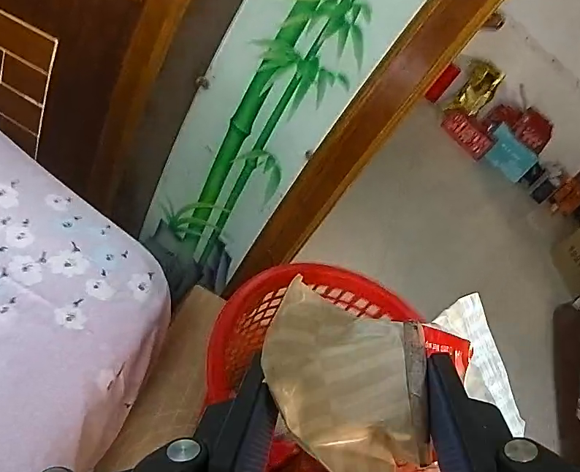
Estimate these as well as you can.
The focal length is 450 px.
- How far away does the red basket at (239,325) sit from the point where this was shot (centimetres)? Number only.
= 30.7
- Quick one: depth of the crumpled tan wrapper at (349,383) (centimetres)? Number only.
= 10.8
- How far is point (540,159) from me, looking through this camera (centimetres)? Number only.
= 351.7
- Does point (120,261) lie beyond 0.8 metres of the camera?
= No.
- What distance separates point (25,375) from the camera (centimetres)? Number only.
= 22.7
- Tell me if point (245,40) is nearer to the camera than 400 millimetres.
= No.
